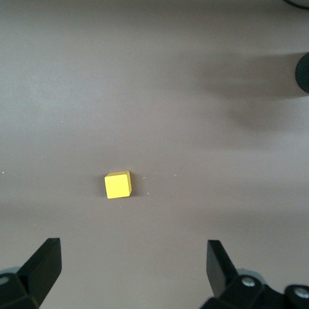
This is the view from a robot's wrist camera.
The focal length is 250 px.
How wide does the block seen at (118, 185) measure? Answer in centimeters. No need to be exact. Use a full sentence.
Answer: For the block seen at (118, 185), the width is 6 centimeters.
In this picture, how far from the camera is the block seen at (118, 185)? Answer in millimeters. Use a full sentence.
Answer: From the viewpoint of this photo, the block seen at (118, 185) is 537 millimeters away.
